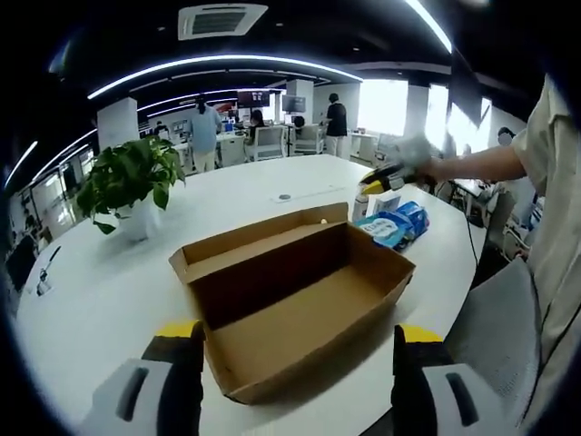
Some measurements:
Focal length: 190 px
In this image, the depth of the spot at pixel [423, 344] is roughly 0.07 metres.
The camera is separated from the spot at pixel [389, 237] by 0.39 metres.
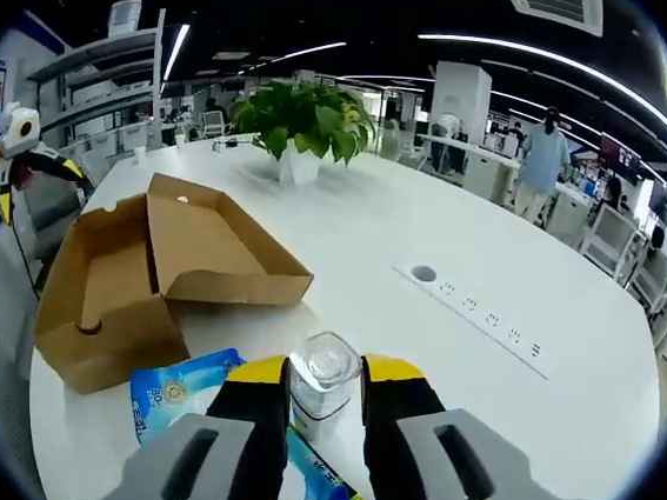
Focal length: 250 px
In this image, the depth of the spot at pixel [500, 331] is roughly 0.26 metres.
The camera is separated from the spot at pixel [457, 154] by 4.05 metres.
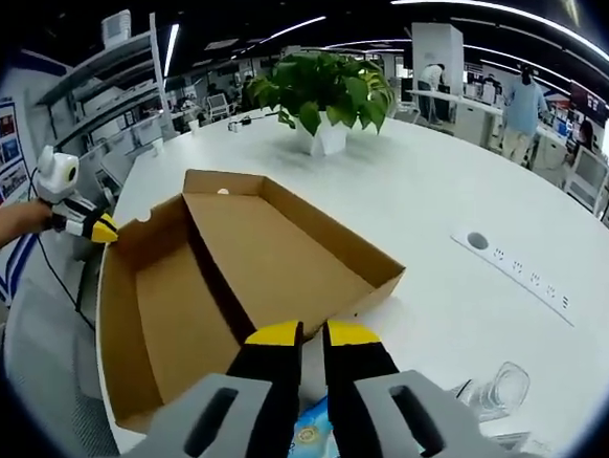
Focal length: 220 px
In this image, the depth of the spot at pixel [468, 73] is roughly 3.32 metres.
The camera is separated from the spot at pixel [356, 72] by 0.41 metres.
